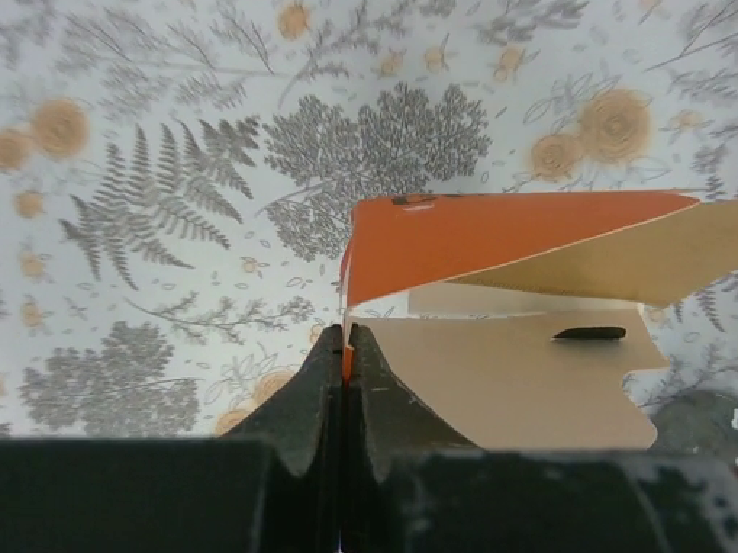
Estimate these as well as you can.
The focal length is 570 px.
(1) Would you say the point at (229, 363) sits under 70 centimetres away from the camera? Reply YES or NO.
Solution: YES
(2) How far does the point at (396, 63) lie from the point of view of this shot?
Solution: around 35.9 centimetres
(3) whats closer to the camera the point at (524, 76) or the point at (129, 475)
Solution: the point at (129, 475)
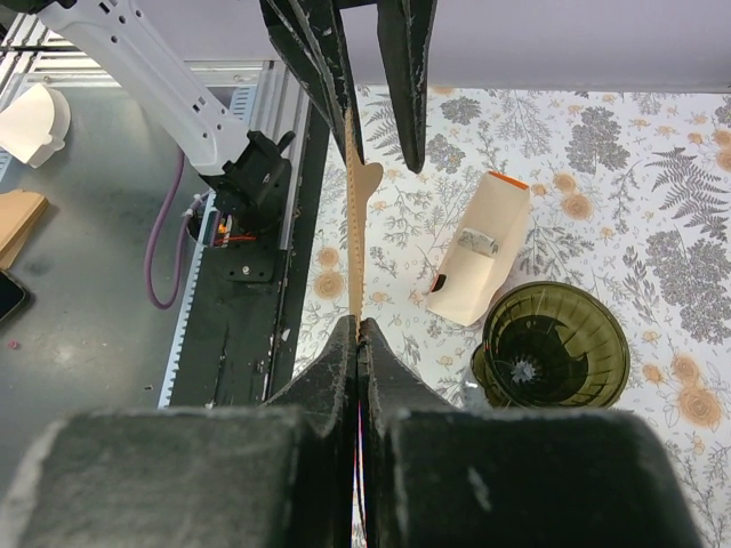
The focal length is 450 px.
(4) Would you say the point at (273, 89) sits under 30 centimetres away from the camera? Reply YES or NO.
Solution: NO
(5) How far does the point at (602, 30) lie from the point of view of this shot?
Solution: around 66.8 centimetres
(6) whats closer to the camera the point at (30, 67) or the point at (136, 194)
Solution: the point at (136, 194)
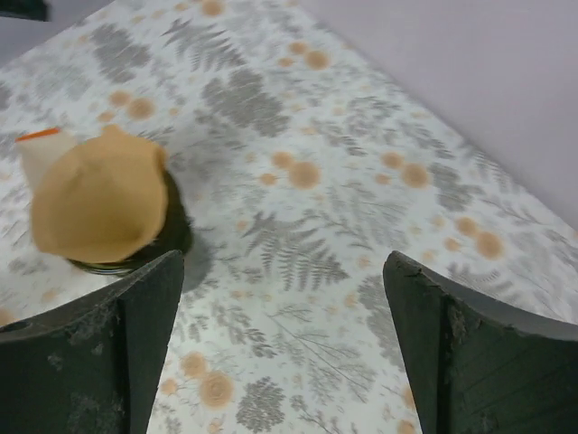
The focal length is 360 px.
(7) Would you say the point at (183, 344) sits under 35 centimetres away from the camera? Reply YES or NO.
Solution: NO
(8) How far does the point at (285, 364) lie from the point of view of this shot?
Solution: around 44.8 centimetres
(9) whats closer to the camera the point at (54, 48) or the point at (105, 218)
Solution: the point at (105, 218)
